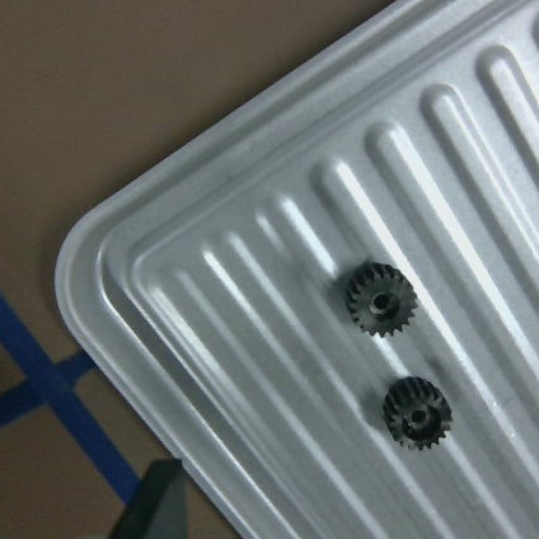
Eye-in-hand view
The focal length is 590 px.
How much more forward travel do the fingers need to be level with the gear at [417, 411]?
Roughly 0.04 m ahead of the tips.
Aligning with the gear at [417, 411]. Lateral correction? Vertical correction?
Shift it 0.02 m to the right and 0.00 m up.
